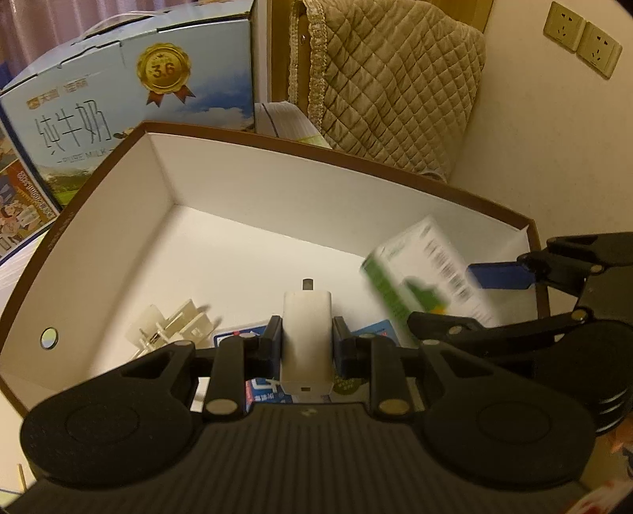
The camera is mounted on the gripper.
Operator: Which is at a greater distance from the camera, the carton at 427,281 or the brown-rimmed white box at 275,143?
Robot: The brown-rimmed white box, it's more distant.
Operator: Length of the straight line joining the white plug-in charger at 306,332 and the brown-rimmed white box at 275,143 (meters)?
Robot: approx 0.138 meters
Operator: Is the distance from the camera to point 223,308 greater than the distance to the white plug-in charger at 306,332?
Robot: Yes.
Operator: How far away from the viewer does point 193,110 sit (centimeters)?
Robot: It's about 21.8 centimeters away.
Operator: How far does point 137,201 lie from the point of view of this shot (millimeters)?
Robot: It's roughly 241 millimeters from the lens.
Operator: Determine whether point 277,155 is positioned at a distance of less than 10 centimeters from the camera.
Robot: No.
